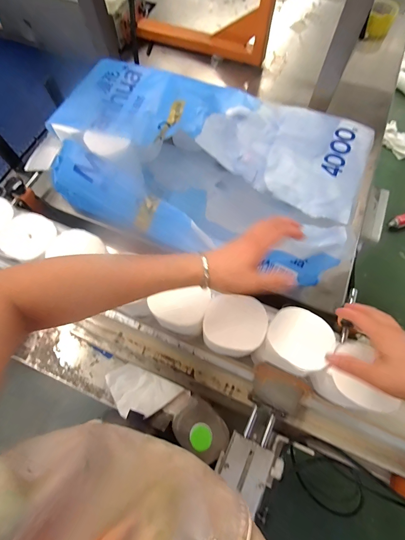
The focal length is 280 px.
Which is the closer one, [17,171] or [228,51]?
[17,171]

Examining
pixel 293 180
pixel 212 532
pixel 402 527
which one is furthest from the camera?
pixel 402 527

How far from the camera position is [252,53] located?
2.521 feet

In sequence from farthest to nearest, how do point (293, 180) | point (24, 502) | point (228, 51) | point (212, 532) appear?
point (228, 51)
point (293, 180)
point (212, 532)
point (24, 502)

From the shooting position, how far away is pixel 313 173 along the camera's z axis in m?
0.503

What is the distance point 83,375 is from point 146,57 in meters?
0.900

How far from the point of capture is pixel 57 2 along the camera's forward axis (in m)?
0.764

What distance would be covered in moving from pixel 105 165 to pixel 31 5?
0.610 m

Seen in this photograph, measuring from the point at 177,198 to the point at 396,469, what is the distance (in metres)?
0.624

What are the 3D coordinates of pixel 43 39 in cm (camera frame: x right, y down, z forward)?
(-46.5, -67.4, 81.0)

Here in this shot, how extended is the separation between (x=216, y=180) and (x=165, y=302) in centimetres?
36.8

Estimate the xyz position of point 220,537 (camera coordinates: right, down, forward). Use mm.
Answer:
(13, 194, 201)

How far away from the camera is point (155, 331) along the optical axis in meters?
0.480

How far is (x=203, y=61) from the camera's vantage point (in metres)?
0.817

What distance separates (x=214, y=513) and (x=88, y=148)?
22.53 inches

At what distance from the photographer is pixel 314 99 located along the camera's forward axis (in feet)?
1.856

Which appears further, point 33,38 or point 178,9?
point 178,9

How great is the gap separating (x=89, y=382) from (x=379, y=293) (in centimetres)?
147.4

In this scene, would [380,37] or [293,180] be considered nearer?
[293,180]

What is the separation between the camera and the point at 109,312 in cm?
48.6

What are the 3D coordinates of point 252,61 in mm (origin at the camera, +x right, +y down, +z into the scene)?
(143, -595, 788)

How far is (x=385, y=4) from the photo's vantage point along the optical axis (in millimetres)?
814

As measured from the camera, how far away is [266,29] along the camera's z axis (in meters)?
0.717
